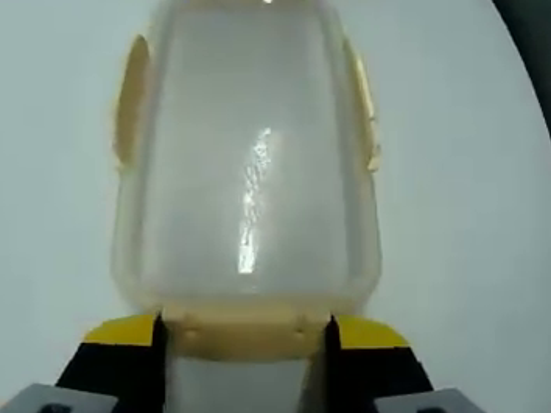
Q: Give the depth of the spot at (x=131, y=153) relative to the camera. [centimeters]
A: ~13.4 centimeters
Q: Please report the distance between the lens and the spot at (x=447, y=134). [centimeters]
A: ~15.9 centimeters
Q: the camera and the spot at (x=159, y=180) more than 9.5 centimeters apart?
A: yep
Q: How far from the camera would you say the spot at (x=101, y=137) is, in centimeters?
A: ~14.1 centimeters
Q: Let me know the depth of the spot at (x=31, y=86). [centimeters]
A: ~14.5 centimeters
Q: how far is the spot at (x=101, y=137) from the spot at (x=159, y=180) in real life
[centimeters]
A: ~4.0 centimeters
